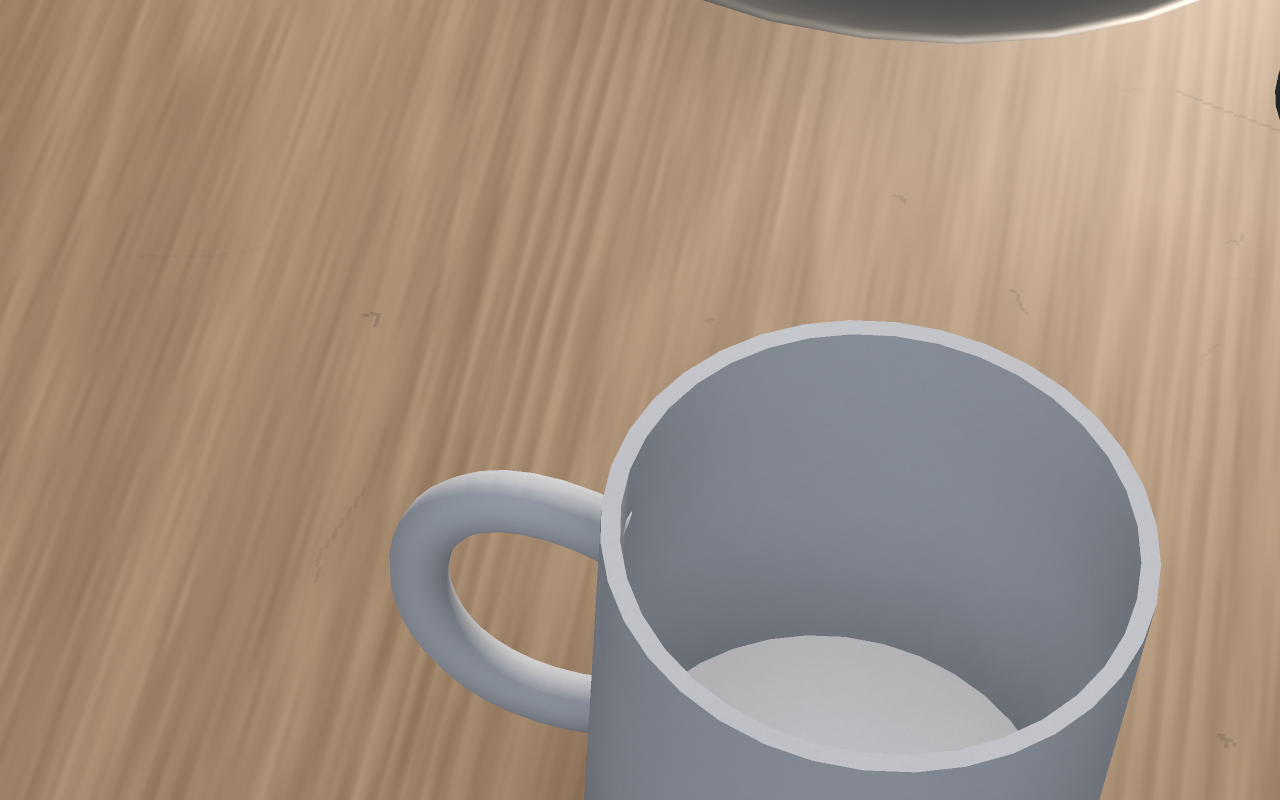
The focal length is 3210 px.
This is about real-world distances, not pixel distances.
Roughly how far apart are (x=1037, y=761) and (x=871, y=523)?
90 millimetres

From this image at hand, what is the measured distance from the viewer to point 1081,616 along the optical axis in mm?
530

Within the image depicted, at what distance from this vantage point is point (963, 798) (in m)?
0.472

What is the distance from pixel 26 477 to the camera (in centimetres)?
60.1

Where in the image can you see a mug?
(827, 579)

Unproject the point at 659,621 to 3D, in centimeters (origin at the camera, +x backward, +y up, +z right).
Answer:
(-55.3, -3.8, 0.3)

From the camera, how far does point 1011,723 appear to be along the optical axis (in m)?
0.572

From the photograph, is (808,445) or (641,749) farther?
(808,445)

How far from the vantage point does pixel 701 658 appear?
22.67 inches

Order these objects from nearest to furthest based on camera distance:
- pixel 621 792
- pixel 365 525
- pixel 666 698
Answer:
pixel 666 698 < pixel 621 792 < pixel 365 525

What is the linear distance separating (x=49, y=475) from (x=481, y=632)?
0.104 m

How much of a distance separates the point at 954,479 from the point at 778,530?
0.112 feet

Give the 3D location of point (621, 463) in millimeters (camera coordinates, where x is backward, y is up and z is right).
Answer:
(-497, -10, -3)

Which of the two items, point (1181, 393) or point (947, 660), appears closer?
point (947, 660)

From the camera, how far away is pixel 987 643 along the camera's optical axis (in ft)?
1.851

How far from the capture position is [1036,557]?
21.15 inches

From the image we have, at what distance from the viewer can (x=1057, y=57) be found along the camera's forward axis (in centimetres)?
68.4

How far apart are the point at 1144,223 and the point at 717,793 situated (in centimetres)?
21.7
